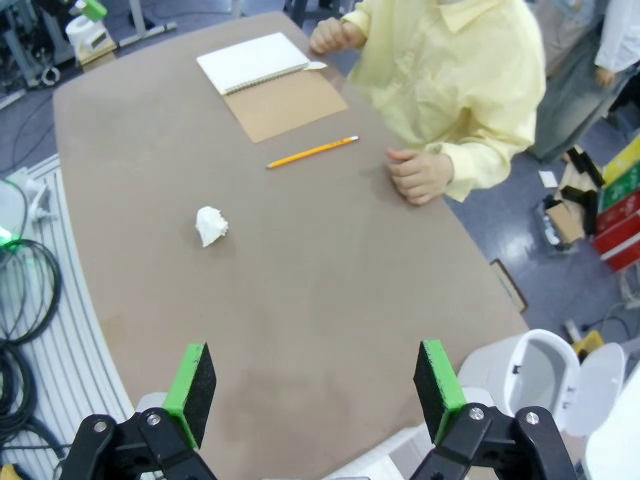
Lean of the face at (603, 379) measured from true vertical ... 7 deg
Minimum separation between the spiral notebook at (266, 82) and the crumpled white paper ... 16 cm
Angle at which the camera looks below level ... 64 deg
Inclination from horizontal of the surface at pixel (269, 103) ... 0 deg
